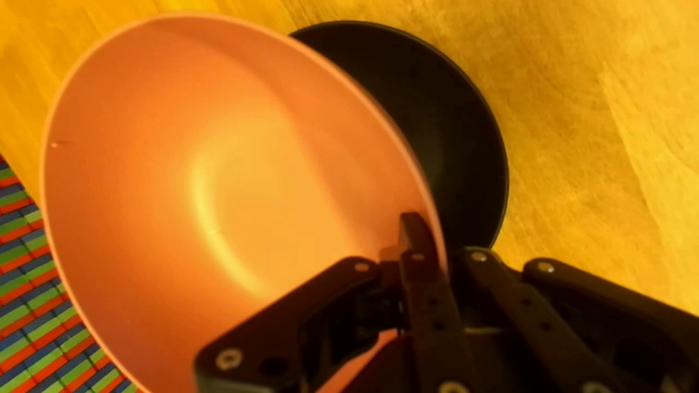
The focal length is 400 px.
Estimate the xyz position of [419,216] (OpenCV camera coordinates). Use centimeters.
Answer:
(2.7, 0.8, 16.1)

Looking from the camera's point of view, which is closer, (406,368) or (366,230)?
(406,368)

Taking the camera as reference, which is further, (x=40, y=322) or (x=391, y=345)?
(x=40, y=322)

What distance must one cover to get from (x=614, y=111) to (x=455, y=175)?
0.310ft

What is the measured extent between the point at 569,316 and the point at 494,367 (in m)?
0.040

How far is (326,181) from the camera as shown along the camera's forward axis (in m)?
0.189

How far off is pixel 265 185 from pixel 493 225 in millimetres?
128

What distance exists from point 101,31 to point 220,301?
0.874 feet

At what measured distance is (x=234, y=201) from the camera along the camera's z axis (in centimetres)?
20.7

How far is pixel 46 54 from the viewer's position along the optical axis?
14.26 inches

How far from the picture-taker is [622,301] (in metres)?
0.104

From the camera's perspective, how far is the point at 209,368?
81 mm

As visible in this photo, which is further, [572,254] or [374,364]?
[572,254]

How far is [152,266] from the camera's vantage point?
0.651 ft

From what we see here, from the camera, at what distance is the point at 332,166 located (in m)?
0.183

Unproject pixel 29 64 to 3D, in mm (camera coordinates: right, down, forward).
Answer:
(-300, -125, 375)

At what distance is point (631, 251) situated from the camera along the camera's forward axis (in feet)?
0.824

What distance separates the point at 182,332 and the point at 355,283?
12.4cm

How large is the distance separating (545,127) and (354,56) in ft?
0.404

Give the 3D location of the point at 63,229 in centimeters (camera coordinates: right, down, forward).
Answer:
(-12.4, 1.4, 17.3)

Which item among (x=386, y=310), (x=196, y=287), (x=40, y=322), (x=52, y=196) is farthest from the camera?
(x=40, y=322)

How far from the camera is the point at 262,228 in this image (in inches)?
8.21

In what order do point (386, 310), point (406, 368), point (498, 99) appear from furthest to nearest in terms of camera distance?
point (498, 99)
point (386, 310)
point (406, 368)
